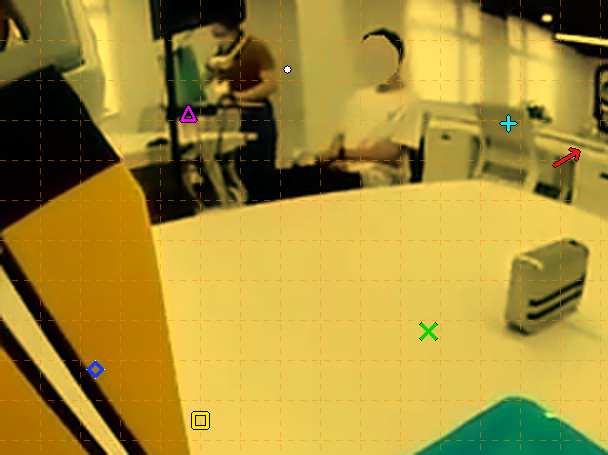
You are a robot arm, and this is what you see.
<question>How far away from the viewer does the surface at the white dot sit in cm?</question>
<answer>441.7cm</answer>
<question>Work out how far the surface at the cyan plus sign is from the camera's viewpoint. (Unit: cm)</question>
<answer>249.2cm</answer>
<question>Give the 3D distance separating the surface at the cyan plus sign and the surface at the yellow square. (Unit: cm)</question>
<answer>259.1cm</answer>
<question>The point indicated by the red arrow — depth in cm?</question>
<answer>237.2cm</answer>
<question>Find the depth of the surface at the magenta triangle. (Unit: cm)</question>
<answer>174.6cm</answer>
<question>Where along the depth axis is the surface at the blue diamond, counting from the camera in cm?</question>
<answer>6.2cm</answer>
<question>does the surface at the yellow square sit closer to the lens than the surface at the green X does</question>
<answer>yes</answer>
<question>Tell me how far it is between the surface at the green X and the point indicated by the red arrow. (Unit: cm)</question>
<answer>245.6cm</answer>
